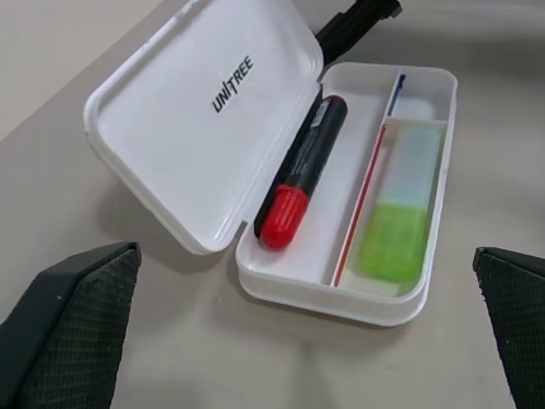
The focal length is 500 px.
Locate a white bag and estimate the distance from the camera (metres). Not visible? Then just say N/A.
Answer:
N/A
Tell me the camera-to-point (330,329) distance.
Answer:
0.213 meters
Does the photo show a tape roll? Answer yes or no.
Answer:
no
